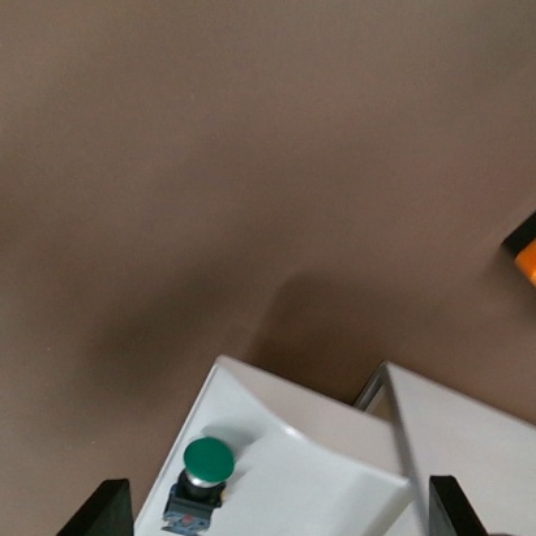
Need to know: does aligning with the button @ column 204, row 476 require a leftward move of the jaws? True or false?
True
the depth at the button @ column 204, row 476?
35.8 centimeters
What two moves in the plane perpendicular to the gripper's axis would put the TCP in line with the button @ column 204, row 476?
6.5 centimeters to the left, 8.7 centimeters down
